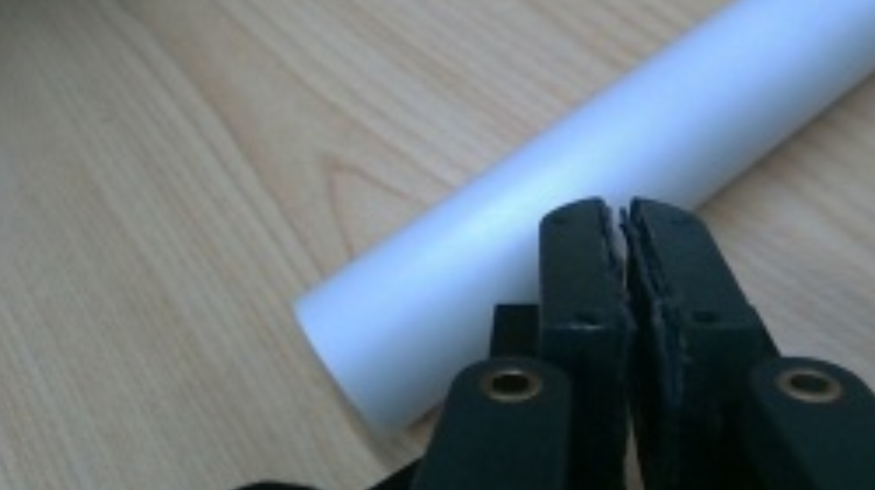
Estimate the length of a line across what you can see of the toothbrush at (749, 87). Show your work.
Physical size ≈ 2.4 cm
Edge pixels: (704, 23), (784, 138)
Size in the image = sqrt((784 - 704)^2 + (138 - 23)^2) = 140 px
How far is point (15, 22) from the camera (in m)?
0.194
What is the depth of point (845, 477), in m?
0.058
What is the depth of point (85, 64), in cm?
18.1
